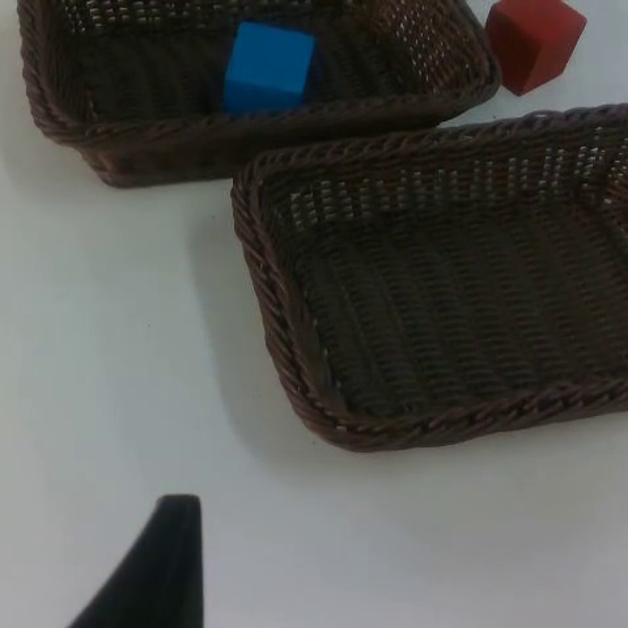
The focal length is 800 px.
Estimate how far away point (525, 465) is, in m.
0.431
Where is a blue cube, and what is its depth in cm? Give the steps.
Location: (271, 58)
Opposite edges: (229, 64), (305, 80)
Size in pixels = √((305 - 229)² + (80 - 64)²) = 78 px
Real size ≈ 4.8 cm
Distance = focal length × real size / size in pixels = 800 × 4.8 / 78 = 49.2 cm
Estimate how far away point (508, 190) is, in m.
0.505
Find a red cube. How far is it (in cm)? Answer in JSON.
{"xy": [533, 33], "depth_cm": 56.0}
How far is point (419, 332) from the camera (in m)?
0.458
